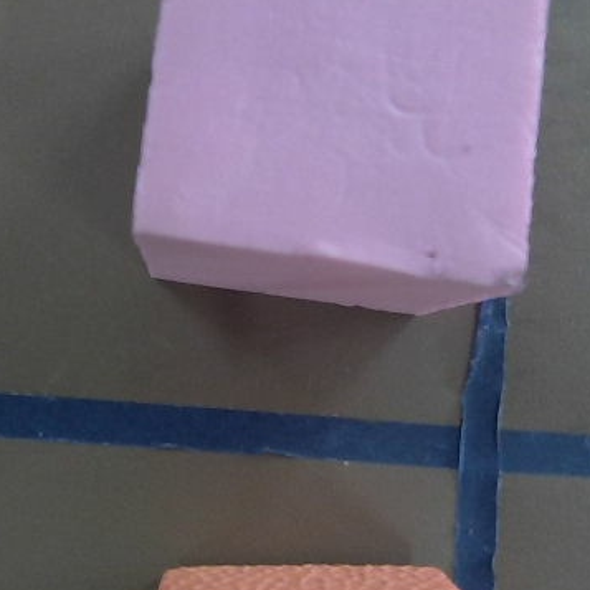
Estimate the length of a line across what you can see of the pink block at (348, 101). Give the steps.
True size ≈ 6.1 cm
Edges: (153, 76), (536, 127)
Size in pixels = √((536 - 153)² + (127 - 76)²) = 386 px
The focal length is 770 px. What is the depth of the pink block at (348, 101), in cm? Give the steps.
Distance from the camera = focal length · true size / size in pixels = 770 · 6.1 / 386 = 12.2 cm
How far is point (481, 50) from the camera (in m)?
0.123
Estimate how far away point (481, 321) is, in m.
0.179
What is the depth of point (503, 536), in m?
0.175
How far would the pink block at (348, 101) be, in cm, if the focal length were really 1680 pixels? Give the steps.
Distance from the camera = focal length · true size / size in pixels = 1680 · 6.1 / 386 = 26.5 cm
